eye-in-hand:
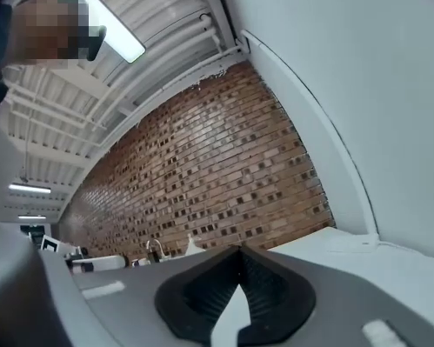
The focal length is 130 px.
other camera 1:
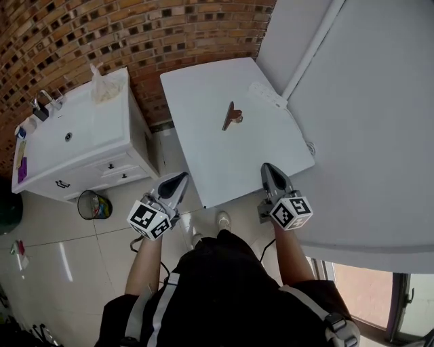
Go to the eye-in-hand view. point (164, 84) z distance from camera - 1.63 meters.
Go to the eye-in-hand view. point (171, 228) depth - 1.07 meters.
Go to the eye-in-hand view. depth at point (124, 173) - 1.49 meters.
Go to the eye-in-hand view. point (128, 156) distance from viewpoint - 1.51 meters.
